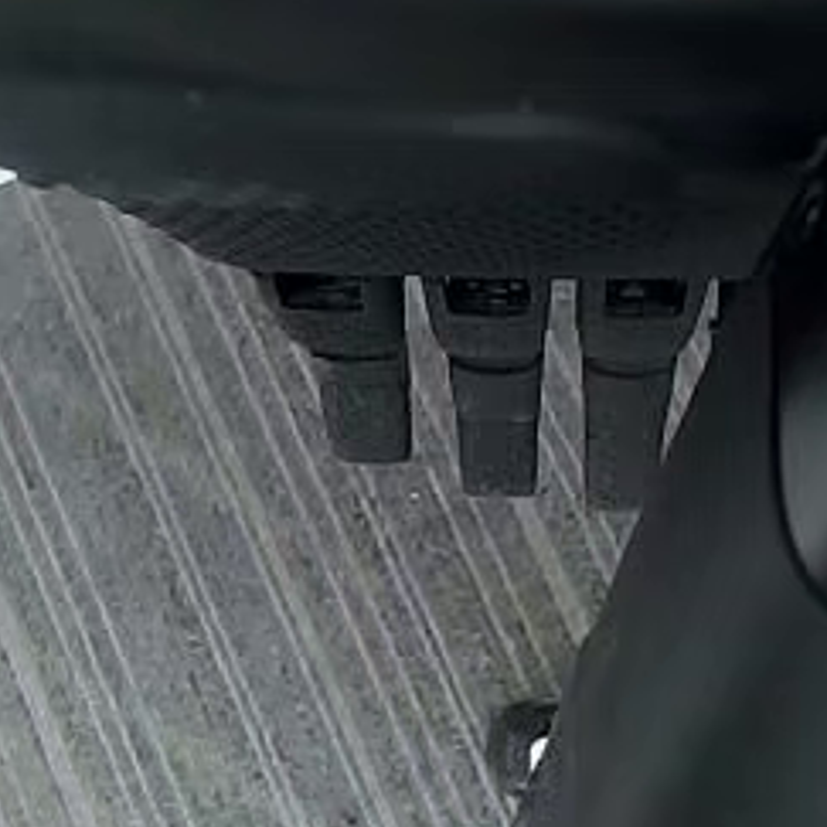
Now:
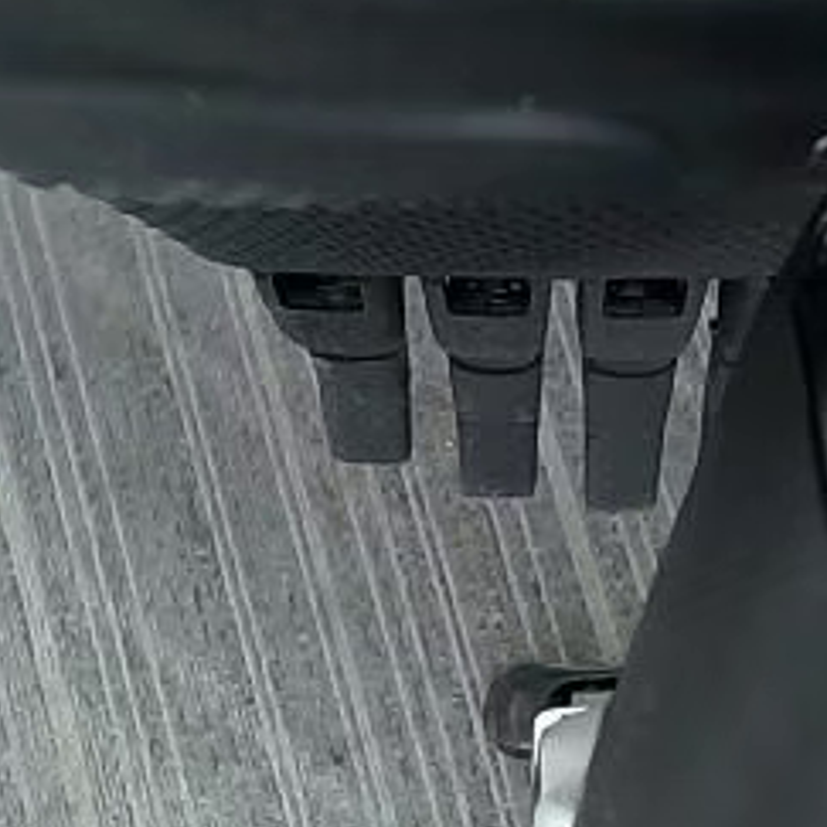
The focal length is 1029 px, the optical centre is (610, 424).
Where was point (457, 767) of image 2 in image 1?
[468, 813]
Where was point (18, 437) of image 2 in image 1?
[0, 551]
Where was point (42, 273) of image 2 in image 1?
[0, 388]
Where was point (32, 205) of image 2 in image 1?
out of view
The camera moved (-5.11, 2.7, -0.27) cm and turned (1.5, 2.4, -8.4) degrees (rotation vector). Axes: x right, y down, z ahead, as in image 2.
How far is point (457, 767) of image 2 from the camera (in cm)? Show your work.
Match in image 1: (468, 813)
Lens distortion: small
Corrected for the turn = (468, 813) rotated by (-1.5, -2.4, 8.4) degrees = (364, 819)
Disparity in x = 364 − 457 = -93 px
Pixels from centre = 364 − 610 = -246 px
Depth = (focal length × move right − pixels from centre × move ahead) ÷ disparity = (1029 × (-5.11) − (-246) × (-0.27)) ÷ (-93) = (-5258.19 − 66.42) ÷ (-93) = -5324.61 ÷ (-93) = 57.3 cm
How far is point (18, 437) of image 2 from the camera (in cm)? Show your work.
Match in image 1: (0, 551)
Lens distortion: small
Corrected for the turn = (0, 551) rotated by (-1.5, -2.4, 8.4) degrees = (-76, 486)
Disparity in x = -76 − 18 = -94 px
Pixels from centre = -76 − 610 = -686 px
Depth = (focal length × move right − pixels from centre × move ahead) ÷ disparity = (1029 × (-5.11) − (-686) × (-0.27)) ÷ (-94) = (-5258.19 − 185.22) ÷ (-94) = -5443.41 ÷ (-94) = 57.9 cm
